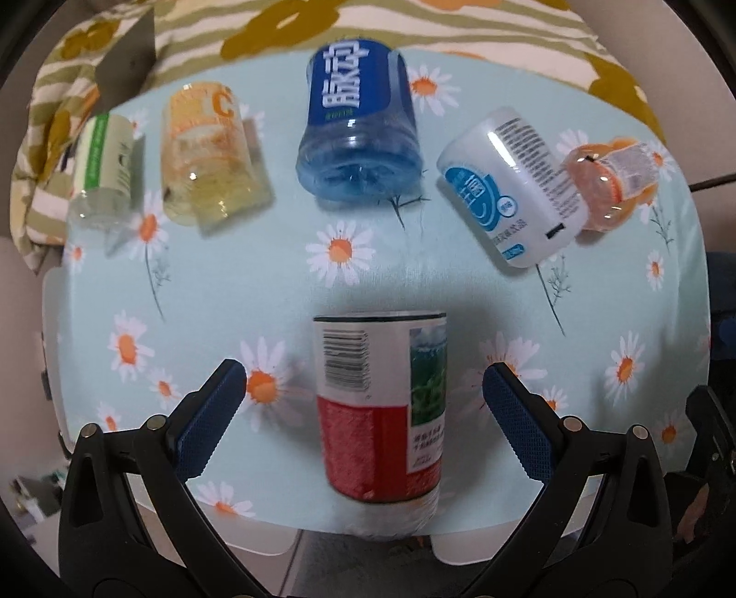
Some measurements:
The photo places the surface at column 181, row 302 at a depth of 17.0 cm.
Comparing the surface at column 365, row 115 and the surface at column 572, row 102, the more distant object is the surface at column 572, row 102.
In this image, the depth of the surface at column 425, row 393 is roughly 10.4 cm.
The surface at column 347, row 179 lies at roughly 14.0 cm from the camera.
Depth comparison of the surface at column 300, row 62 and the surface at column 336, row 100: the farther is the surface at column 300, row 62.
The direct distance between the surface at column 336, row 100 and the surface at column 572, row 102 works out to 23.1 cm.
